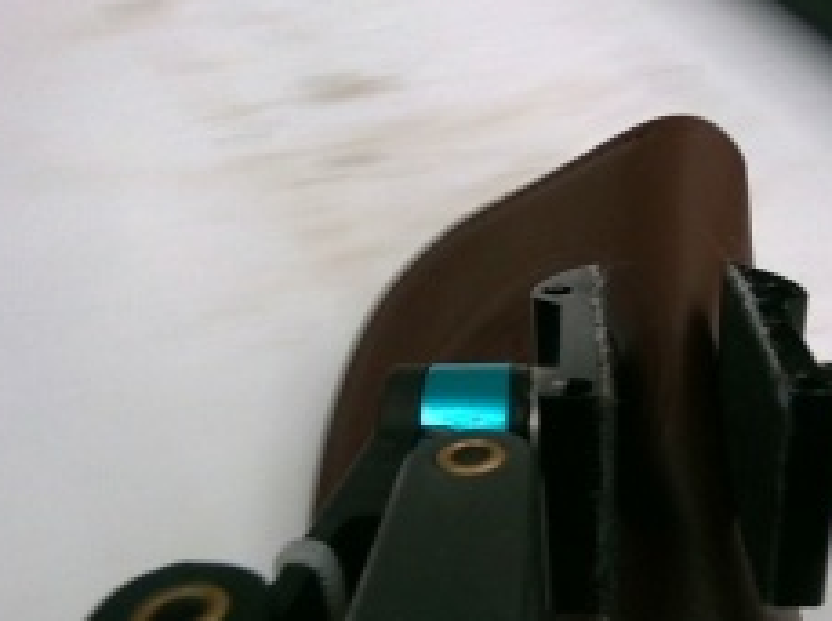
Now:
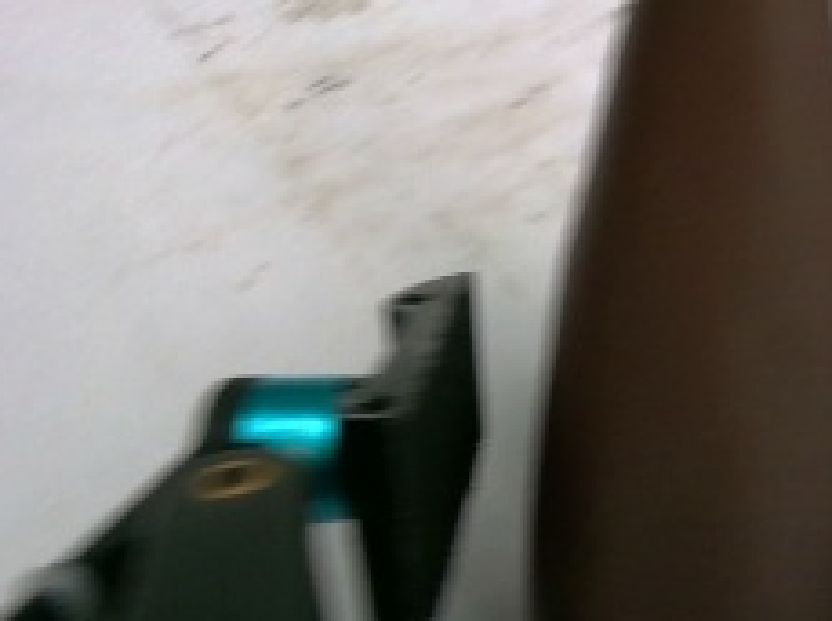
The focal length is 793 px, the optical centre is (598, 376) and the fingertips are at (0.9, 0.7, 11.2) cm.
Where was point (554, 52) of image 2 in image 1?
[555, 124]
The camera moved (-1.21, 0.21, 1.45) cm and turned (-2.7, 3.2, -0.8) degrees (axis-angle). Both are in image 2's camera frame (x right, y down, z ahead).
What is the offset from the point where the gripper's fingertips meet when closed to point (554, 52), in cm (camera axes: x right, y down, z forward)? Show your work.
Same point in image 1: (555, 124)
Lens distortion: small
Corrected for the turn = (555, 124) rotated by (2.7, -3.2, 0.8) degrees = (513, 80)
Shift in x = 513 - 554 = -41 px
Pixels from centre = 513 - 598 = -85 px
Depth = (focal length · move right - pixels from centre · move ahead) / shift = (793 · (-1.21) - (-85) · 1.45) / (-41) = (-959.53 - (-123.25)) / (-41) = -836.28 / (-41) = 20.4 cm
Right of the camera = (x - centre x) · depth / focal length = (554 - 598) · 20.4 / 793 = -1.1 cm
Down from the camera = (y - centre y) · depth / focal length = (52 - 376) · 20.4 / 793 = -8.3 cm
From the fingertips = (right, down, depth) - fingertips = (-1.1, -8.3, 20.4) - (0.9, 0.7, 11.2) = (-2.0, -9.0, 9.2) cm
Would closing now pinch that exact spot? no
